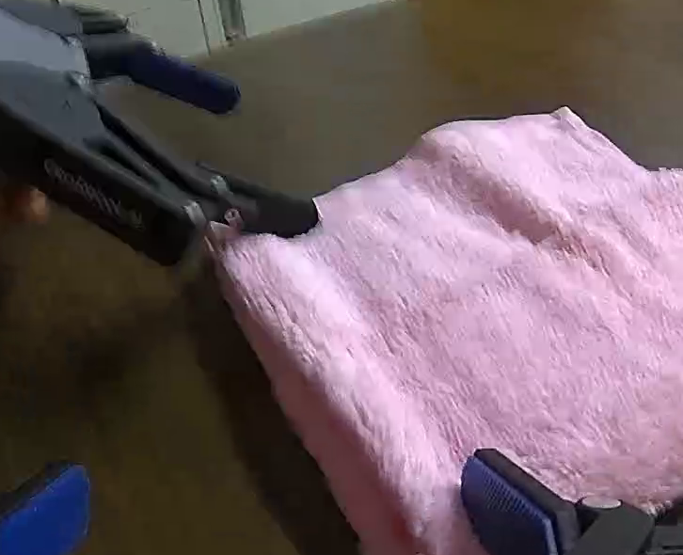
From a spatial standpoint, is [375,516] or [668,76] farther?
[668,76]

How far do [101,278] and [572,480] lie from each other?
202 millimetres

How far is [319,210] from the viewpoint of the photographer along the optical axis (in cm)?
26.9

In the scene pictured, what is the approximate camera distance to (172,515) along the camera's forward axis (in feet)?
0.603

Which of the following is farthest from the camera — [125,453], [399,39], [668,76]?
[399,39]

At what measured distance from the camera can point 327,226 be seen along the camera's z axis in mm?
259

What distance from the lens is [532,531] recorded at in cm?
10.3

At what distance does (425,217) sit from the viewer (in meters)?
0.250

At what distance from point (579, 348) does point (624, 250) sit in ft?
0.150

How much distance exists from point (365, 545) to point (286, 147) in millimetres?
234

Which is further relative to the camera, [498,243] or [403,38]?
[403,38]

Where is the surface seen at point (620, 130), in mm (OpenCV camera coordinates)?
(147, -78, 343)

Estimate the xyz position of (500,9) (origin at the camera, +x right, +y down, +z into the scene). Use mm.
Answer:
(129, -212, 518)

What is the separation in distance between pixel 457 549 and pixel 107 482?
112 millimetres

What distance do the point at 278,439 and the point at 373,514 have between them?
50 millimetres

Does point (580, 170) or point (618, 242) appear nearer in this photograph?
point (618, 242)

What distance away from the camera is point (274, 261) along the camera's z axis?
0.234 meters

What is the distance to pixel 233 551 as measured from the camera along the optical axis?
0.173 m

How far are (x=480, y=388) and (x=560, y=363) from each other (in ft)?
0.078

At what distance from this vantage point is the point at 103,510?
18.6 cm

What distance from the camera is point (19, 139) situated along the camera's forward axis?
0.193 meters

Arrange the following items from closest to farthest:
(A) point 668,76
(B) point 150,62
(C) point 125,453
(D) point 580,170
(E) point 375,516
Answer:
(E) point 375,516 → (C) point 125,453 → (D) point 580,170 → (B) point 150,62 → (A) point 668,76

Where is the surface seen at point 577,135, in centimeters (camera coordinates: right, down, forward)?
(10.1, -6.0, 28.2)
